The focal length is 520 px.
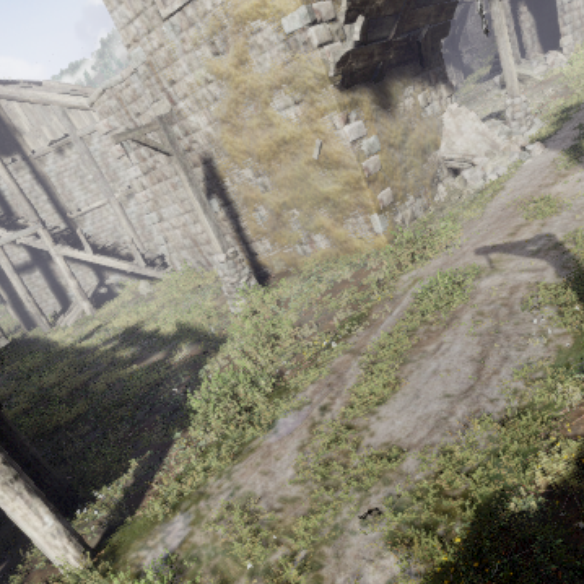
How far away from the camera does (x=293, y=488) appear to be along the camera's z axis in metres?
6.27

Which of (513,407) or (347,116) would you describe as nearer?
(513,407)

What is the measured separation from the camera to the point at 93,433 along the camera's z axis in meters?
12.0

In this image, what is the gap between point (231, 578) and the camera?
5.36 m

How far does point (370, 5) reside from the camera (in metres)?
11.9

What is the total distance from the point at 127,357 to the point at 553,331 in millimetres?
12501

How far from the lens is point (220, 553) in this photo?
579 centimetres

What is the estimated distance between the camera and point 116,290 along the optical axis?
28249mm

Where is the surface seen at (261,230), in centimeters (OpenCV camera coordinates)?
(-80, -171, 1601)

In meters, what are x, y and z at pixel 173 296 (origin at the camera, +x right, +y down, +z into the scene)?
(-4.35, 0.34, 20.81)

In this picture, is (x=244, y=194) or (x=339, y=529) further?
(x=244, y=194)

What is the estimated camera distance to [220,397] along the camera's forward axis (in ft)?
30.5

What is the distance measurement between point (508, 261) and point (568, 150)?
590 cm

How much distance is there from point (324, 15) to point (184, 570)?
37.8 feet

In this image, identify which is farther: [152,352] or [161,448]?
[152,352]

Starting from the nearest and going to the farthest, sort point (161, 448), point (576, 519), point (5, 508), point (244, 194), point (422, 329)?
point (576, 519), point (5, 508), point (422, 329), point (161, 448), point (244, 194)

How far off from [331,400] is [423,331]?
2014mm

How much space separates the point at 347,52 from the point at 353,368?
7466 millimetres

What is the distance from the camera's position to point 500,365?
6.51 metres

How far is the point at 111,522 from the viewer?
7.98 m

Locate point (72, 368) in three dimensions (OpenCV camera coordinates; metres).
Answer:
(-6.66, 2.50, 17.16)

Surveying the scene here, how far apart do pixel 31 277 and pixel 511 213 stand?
24.7 metres

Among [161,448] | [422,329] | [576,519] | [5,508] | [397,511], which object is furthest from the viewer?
[161,448]
